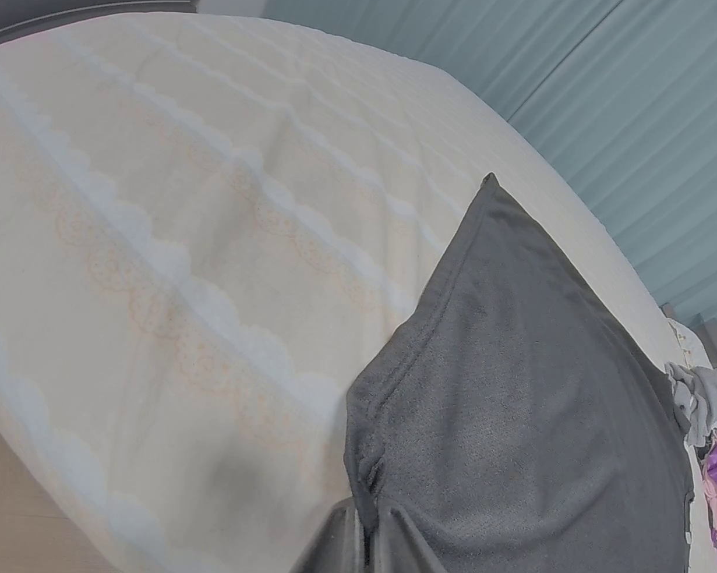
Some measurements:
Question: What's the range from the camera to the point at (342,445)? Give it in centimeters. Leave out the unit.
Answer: 10

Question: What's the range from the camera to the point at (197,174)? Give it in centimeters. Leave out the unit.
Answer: 15

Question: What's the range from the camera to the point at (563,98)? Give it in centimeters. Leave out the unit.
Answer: 115

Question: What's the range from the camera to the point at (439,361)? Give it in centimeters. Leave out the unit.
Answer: 14

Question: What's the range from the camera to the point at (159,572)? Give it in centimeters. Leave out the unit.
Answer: 6

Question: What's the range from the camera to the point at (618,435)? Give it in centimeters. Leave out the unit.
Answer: 20

